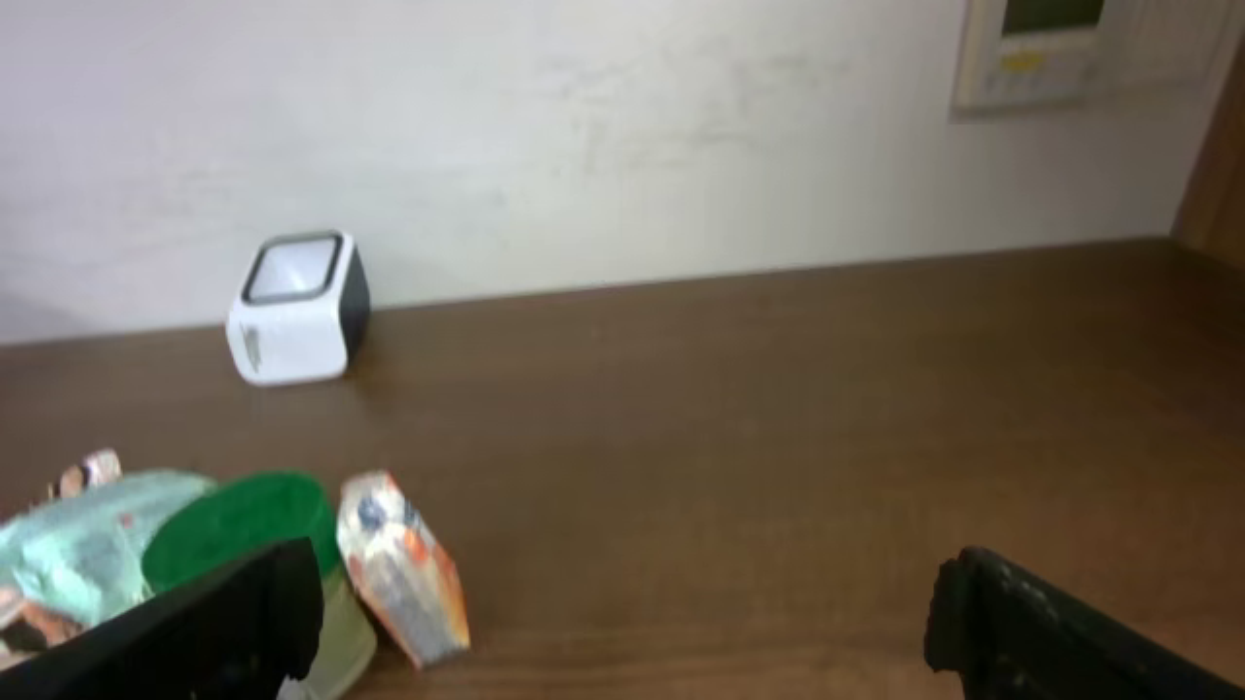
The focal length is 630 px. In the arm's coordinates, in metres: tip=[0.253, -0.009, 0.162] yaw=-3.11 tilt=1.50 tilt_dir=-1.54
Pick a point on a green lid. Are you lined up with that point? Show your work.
Green lid: pixel (265, 508)
Going straight down, the gripper lands: below the picture
Gap right in the picture ≈ -0.152 m
Gap up in the picture ≈ 0.126 m
Picture right, in the arm's axes = (cos(yaw), sin(yaw)) = (cos(-3.11), sin(-3.11)) = (-1.000, -0.032)
Picture up, in the arm's axes = (-sin(yaw), cos(yaw)) = (0.032, -1.000)
Move = gap right × picture right + gap up × picture up = -0.152 × (-1.000, -0.032) + 0.126 × (0.032, -1.000) = (0.156, -0.121) m
Goal = tip + move = (0.253, -0.009) + (0.156, -0.121) = (0.409, -0.130) m
Length of the move = √(0.156² + (-0.121)²) = 0.197 m
Lined up (within 0.02 m)? 0.197 ≥ 0.02, so no
